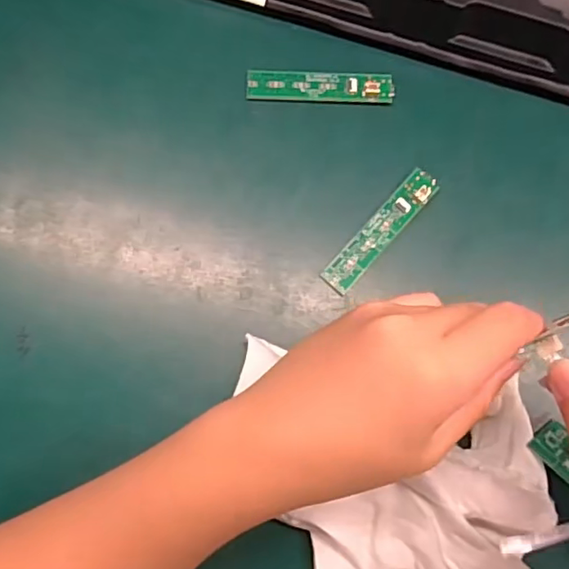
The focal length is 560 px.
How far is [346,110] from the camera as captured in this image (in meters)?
0.317

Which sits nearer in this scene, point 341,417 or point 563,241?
point 341,417

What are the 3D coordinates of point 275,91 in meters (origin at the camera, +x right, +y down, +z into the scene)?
(-0.005, -0.110, 0.317)

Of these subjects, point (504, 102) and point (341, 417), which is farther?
point (504, 102)

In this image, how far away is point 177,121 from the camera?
313 millimetres

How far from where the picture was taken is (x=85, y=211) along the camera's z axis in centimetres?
29.8

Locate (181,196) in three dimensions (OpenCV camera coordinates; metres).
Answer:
(-0.057, -0.048, 0.306)

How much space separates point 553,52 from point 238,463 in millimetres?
274

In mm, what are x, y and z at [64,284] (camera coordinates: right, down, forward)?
(-116, 0, 291)

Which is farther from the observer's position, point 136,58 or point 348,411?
point 136,58

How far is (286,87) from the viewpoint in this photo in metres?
0.318

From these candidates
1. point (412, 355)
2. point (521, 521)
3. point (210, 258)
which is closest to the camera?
point (412, 355)

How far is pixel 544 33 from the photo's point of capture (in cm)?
29.9

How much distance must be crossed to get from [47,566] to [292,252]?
18.1 centimetres

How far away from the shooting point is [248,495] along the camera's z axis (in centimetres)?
19.3

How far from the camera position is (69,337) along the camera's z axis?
0.287 metres

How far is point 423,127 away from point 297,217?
9.1cm

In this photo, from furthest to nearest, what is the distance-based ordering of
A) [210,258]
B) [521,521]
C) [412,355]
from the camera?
[210,258], [521,521], [412,355]

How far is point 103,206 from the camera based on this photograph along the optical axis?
0.300 m

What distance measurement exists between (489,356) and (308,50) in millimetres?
221

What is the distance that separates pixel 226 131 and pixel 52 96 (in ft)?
0.324

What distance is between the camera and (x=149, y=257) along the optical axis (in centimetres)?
29.7

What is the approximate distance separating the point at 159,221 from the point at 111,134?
57mm
